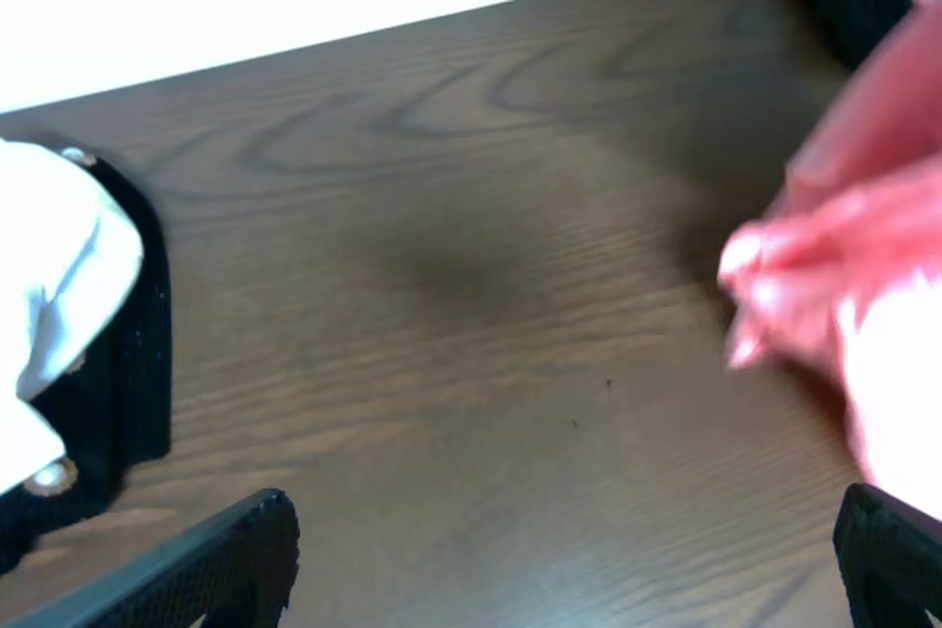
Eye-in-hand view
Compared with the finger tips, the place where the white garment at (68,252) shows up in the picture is higher.
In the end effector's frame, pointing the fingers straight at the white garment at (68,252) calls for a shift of 29 centimeters left and 4 centimeters down.
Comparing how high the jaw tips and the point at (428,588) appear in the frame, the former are higher.
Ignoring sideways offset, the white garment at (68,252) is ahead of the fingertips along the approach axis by 25 centimeters.
